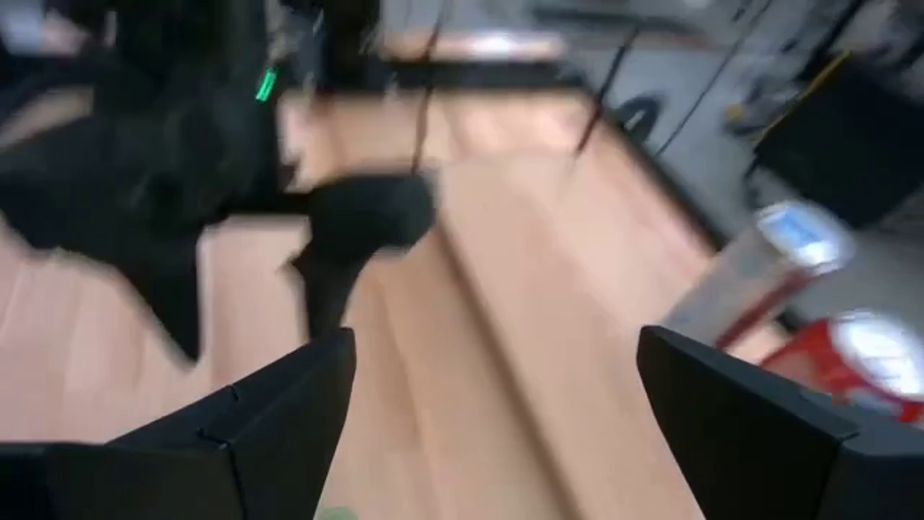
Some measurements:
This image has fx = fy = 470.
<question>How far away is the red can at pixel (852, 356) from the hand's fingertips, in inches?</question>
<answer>The red can at pixel (852, 356) is 9.4 inches away.</answer>
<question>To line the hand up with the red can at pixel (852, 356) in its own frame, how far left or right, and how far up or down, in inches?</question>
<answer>The alignment correction needed for the red can at pixel (852, 356) in the gripper's frame is 7.7 inches to the right and 2.9 inches down.</answer>
